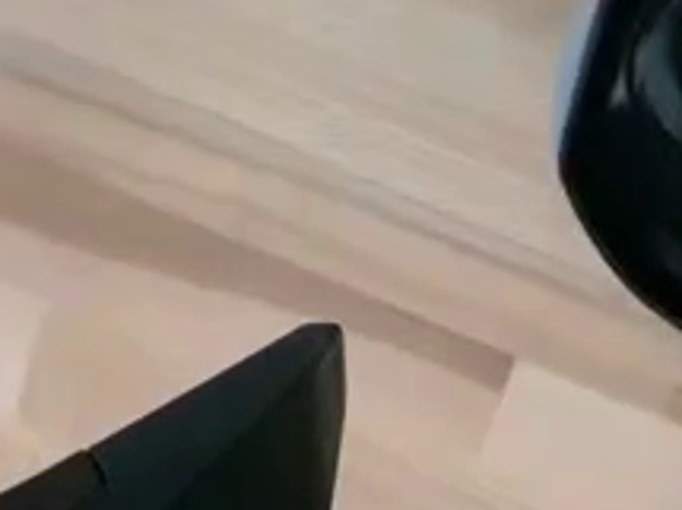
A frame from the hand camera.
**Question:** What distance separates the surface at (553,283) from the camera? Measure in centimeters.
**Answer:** 31.7 centimeters.

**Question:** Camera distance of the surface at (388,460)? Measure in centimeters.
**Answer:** 34.7 centimeters.

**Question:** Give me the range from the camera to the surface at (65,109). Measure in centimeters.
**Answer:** 35.2 centimeters.

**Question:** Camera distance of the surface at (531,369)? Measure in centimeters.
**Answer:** 32.6 centimeters.

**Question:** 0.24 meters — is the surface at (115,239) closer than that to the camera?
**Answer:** No.

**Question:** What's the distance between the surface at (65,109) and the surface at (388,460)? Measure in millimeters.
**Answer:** 156 millimeters.

